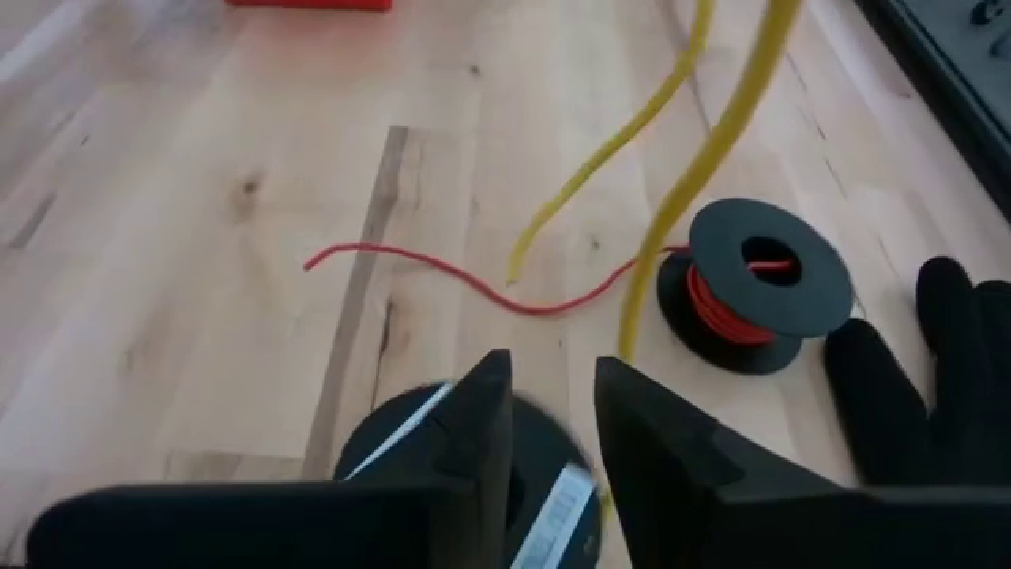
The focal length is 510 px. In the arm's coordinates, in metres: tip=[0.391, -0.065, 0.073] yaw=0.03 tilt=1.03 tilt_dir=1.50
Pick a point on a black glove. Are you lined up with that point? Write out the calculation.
Black glove: pixel (961, 380)
Where the gripper would land, going straight down: (501, 483)
Offset right in the picture ≈ 0.189 m
Offset up in the picture ≈ 0.046 m
Picture right, in the arm's axes = (cos(yaw), sin(yaw)) = (cos(0.03), sin(0.03)) = (1.000, 0.030)
Picture up, in the arm's axes = (-sin(yaw), cos(yaw)) = (-0.030, 1.000)
Move = offset right × picture right + offset up × picture up = 0.189 × (1.000, 0.030) + 0.046 × (-0.030, 1.000) = (0.188, 0.052) m
Goal = tip + move = (0.391, -0.065) + (0.188, 0.052) = (0.579, -0.013) m
Distance to move = √(0.188² + 0.052²) = 0.195 m
Lined up (within 0.02 m)? 0.195 ≥ 0.02, so no
